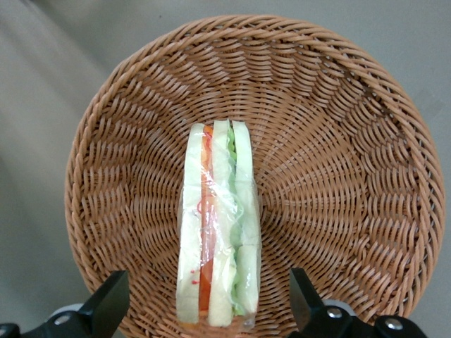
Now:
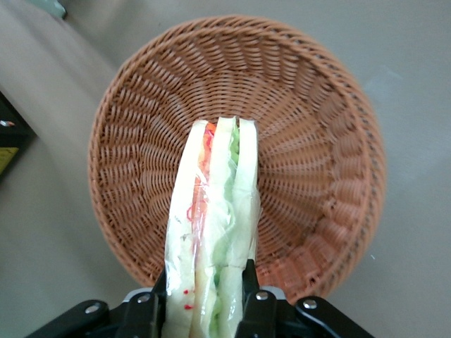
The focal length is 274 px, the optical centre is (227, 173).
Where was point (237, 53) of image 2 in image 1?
[265, 61]
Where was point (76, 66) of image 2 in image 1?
[47, 61]
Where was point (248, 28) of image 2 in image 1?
[287, 34]
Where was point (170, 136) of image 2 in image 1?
[170, 156]
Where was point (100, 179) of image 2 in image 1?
[81, 210]
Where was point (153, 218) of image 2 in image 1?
[147, 254]
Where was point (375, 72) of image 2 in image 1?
[417, 94]
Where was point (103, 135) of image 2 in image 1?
[88, 155]
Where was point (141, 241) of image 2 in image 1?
[133, 285]
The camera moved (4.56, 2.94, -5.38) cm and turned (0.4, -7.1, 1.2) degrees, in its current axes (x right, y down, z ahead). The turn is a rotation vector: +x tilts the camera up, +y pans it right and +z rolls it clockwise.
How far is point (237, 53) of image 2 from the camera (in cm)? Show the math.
Same point in image 1: (265, 61)
Lens distortion: small
Corrected for the turn = (265, 61) rotated by (-0.4, 7.1, -1.2) degrees = (298, 59)
Parallax in x = 298 - 237 = 61 px
Pixels from centre = 298 - 227 = 71 px
Depth = (focal length * move right - pixels from centre * move ahead) / parallax = (274 * 4.56 - 71 * (-5.38)) / 61 = (1249.44 - (-381.98)) / 61 = 1631.42 / 61 = 26.7 cm
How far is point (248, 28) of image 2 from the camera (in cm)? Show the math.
Same point in image 1: (287, 34)
Lens distortion: small
Corrected for the turn = (287, 34) rotated by (-0.4, 7.1, -1.2) degrees = (320, 30)
Parallax in x = 320 - 248 = 72 px
Pixels from centre = 320 - 227 = 93 px
Depth = (focal length * move right - pixels from centre * move ahead) / parallax = (274 * 4.56 - 93 * (-5.38)) / 72 = (1249.44 - (-500.34)) / 72 = 1749.78 / 72 = 24.3 cm
